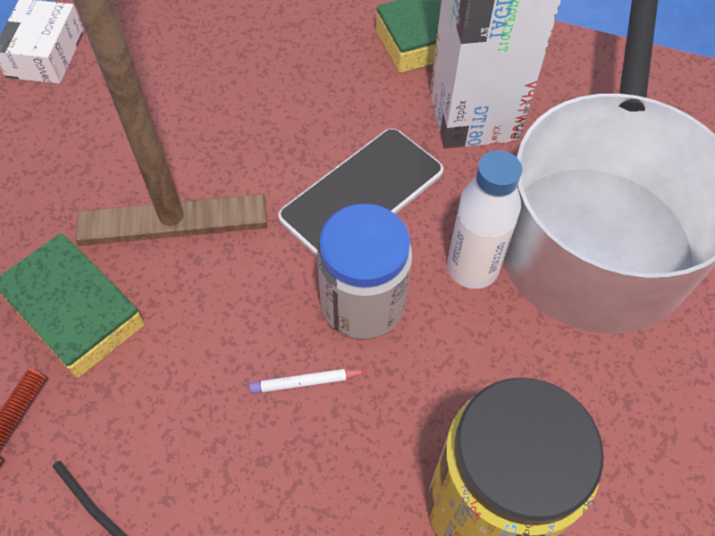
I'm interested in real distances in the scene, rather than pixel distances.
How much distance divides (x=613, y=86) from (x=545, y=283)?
0.270 m

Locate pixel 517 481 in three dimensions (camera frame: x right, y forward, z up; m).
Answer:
(0.084, 0.395, -0.112)

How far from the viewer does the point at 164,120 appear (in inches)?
27.92

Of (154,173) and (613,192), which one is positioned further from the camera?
(613,192)

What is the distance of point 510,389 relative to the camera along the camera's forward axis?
42.1 cm

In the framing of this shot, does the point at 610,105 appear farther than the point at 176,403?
Yes

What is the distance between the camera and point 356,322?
566 mm

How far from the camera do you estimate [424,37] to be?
0.721 metres

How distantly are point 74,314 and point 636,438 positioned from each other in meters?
0.432

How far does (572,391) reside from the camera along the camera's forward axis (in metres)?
0.575

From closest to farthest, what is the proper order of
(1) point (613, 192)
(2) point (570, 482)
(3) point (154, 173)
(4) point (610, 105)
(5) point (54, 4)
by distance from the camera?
(2) point (570, 482) < (3) point (154, 173) < (4) point (610, 105) < (1) point (613, 192) < (5) point (54, 4)

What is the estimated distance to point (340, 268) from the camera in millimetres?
516

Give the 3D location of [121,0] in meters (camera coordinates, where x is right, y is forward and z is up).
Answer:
(-0.249, 0.792, 0.282)

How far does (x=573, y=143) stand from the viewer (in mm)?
646

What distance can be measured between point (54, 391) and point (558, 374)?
385mm

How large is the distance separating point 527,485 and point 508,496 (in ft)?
0.040

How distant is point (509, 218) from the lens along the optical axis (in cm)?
54.0

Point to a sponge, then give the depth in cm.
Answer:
(70,304), 57.7 cm
